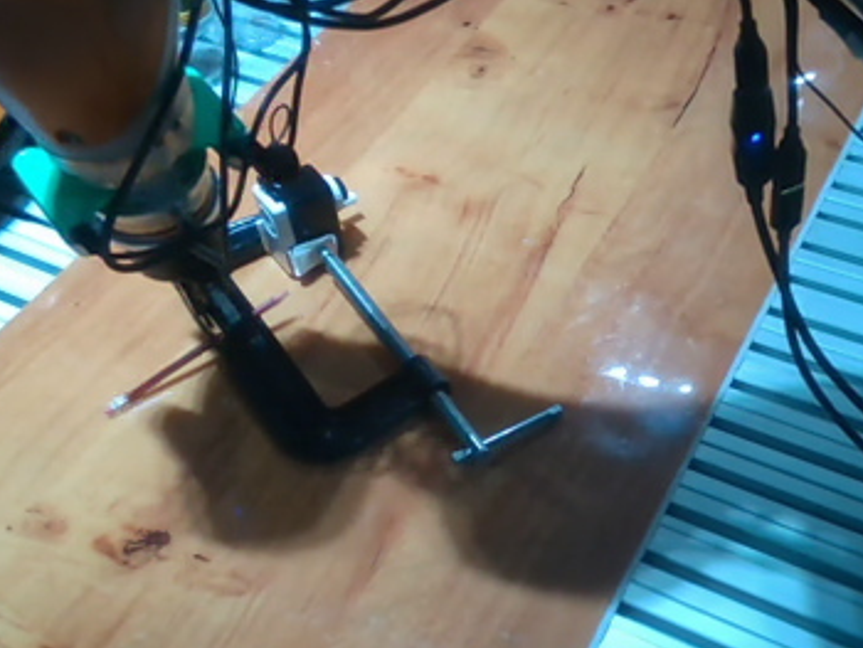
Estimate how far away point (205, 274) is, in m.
0.843
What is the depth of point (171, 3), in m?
0.660
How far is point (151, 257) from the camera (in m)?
0.813
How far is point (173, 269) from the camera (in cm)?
82.4
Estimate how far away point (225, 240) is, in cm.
84.7
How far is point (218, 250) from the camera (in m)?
0.840
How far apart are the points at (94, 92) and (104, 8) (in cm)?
5.6
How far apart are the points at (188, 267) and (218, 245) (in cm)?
2.7
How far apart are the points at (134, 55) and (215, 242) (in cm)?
21.3
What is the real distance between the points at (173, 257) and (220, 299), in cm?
5.7
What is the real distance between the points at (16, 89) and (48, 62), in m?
0.035
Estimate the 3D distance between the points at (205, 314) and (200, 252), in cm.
8.8
